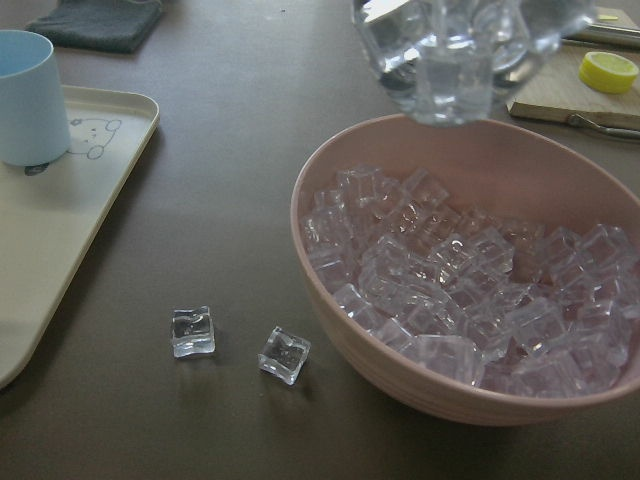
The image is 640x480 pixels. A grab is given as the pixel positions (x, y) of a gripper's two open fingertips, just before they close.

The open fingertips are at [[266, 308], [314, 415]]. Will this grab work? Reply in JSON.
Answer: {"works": true}

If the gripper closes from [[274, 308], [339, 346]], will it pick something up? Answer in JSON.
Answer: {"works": false, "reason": "misses"}

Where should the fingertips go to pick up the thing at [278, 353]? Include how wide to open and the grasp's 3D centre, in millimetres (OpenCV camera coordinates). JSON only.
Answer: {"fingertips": [[249, 339], [318, 379]], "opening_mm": 49, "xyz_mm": [-22, 69, 276]}

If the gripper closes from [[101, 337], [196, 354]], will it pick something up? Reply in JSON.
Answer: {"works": false, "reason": "finger_hits_object"}

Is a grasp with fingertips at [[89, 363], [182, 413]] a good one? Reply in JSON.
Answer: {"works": false, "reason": "misses"}

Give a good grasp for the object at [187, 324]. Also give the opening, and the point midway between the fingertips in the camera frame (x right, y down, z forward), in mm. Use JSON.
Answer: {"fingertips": [[153, 340], [232, 331]], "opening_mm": 46, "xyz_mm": [-77, 56, 281]}

